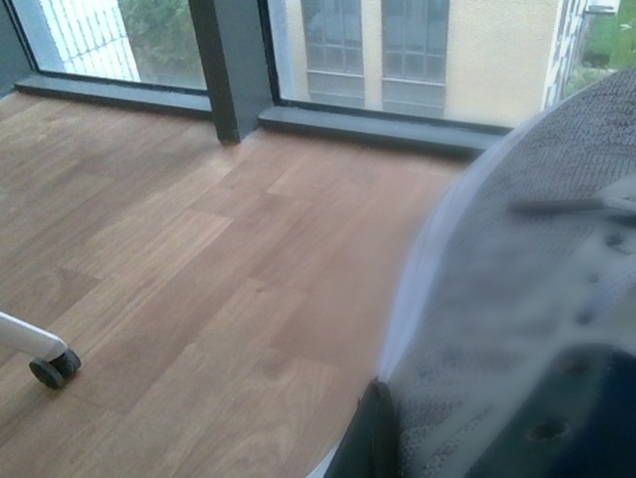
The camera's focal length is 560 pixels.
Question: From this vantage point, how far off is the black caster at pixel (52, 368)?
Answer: That's 77.9cm.

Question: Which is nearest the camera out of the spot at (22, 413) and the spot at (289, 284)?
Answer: The spot at (22, 413).

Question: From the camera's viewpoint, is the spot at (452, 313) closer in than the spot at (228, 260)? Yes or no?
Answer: Yes.

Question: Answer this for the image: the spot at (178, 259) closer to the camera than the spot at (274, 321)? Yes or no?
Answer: No.

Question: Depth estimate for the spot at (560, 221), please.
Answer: About 11.3cm from the camera.

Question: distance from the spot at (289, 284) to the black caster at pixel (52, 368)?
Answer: Around 37.7cm, point to point.

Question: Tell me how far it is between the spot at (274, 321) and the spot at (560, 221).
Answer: approx 77.2cm

